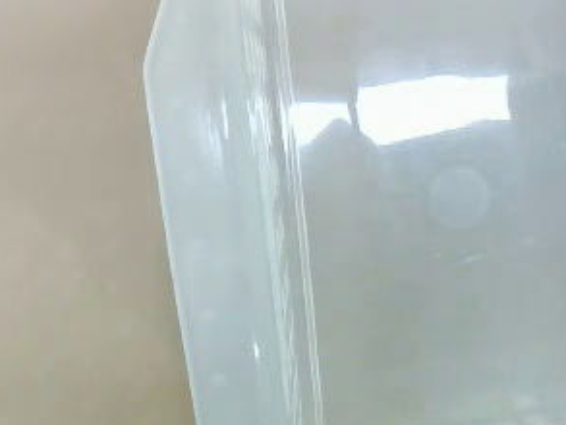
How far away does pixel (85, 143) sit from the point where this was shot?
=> 0.194 m
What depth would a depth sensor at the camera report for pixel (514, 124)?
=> 0.177 m
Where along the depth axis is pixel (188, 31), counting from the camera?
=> 0.091 m
